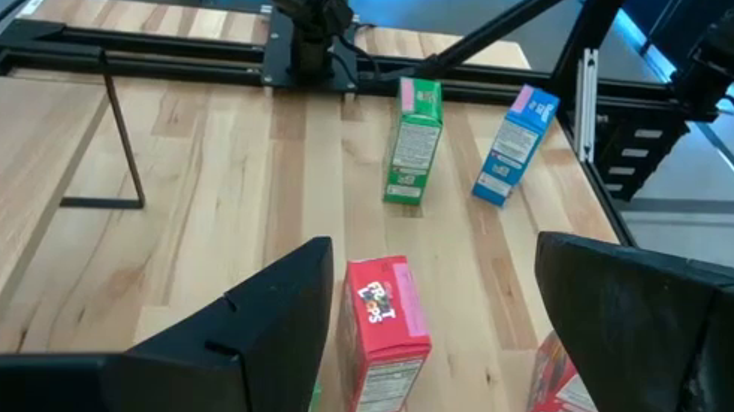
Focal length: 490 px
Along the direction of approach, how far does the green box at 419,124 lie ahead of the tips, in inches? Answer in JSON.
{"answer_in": 14.1}

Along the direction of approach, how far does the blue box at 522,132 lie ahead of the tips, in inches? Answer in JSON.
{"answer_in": 15.5}

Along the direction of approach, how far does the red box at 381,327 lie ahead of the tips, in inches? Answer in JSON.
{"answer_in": 6.3}

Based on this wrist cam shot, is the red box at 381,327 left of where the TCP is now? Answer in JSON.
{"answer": true}

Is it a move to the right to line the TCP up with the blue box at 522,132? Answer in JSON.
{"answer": true}

